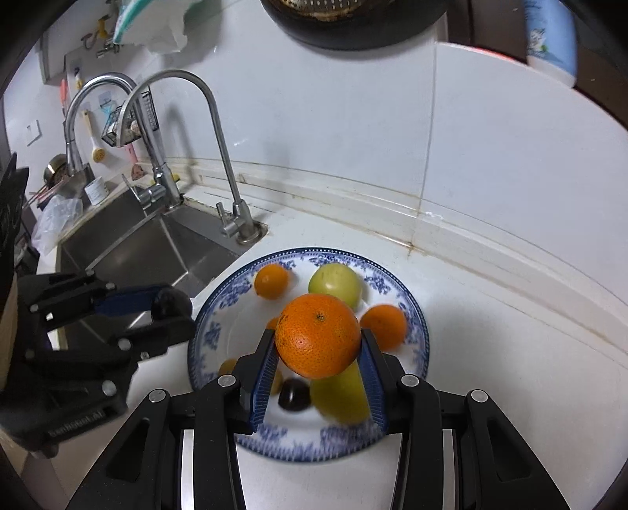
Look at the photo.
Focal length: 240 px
> Depth of the tiled wall at (353, 137) from the viewer? No need to be exact.
Judging by eye, the tiled wall at (353, 137) is 26cm from the camera.
> Find a large orange. Give the pixel, then the depth in cm.
(317, 340), 10cm
> What distance is the spot at (354, 333) from the camera at? No need to be exact.
The distance between the lens and the spot at (354, 333) is 11cm.
> blue-and-white plate visible? Write 1 for yes and 0 for no.
1
